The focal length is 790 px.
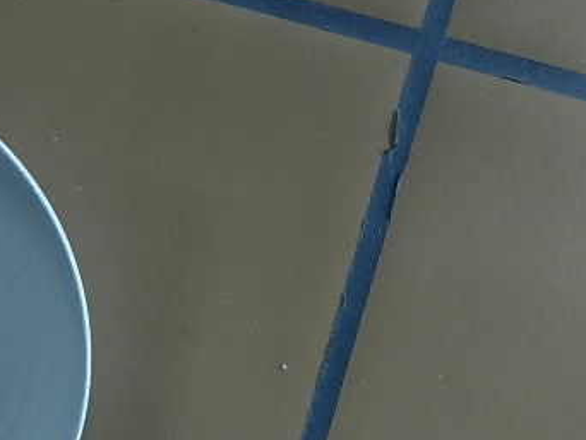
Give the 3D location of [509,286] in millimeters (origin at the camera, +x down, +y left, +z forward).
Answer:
(27, -86, 327)

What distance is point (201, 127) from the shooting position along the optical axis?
1.036ft

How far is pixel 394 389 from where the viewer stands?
327 millimetres

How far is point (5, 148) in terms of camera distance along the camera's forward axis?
293mm

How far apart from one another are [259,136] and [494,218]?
3.91 inches

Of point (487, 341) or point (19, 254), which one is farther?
point (487, 341)

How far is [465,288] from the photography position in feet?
1.07

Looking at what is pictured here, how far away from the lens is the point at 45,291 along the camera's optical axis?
304 millimetres

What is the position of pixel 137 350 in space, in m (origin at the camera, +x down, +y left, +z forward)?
(0.053, 0.063, 0.320)

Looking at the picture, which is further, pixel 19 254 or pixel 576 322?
pixel 576 322

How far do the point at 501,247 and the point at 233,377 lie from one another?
119 millimetres

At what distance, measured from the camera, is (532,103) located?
324mm

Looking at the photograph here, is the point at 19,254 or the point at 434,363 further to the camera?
the point at 434,363

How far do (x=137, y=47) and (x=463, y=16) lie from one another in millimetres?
130

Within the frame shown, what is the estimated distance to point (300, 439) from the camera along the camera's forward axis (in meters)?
0.33

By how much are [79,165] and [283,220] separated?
0.280ft

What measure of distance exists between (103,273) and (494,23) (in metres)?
0.19

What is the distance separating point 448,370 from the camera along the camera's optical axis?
328 mm

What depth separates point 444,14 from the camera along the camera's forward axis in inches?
12.57

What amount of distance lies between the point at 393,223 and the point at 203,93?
93mm

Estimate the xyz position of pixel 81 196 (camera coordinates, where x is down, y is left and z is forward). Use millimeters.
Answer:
(-10, 86, 315)
